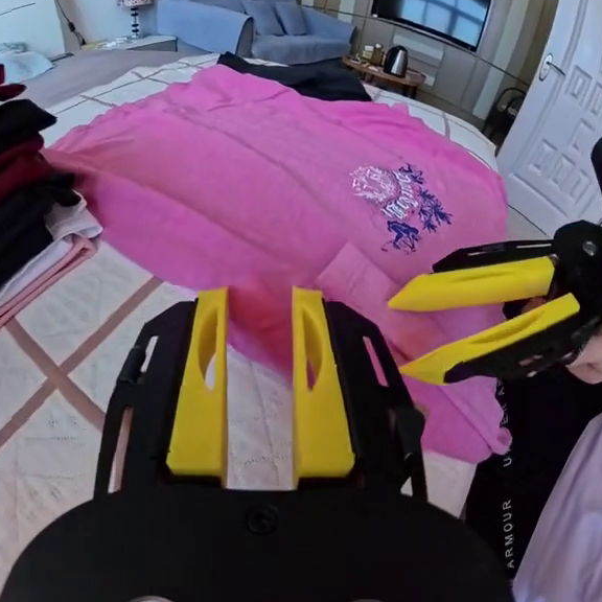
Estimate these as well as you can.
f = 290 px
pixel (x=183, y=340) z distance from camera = 89 mm
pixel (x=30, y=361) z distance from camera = 156 mm
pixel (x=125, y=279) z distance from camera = 215 mm
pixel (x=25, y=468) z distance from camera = 114 mm
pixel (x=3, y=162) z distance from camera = 117 mm
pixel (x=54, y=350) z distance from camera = 166 mm
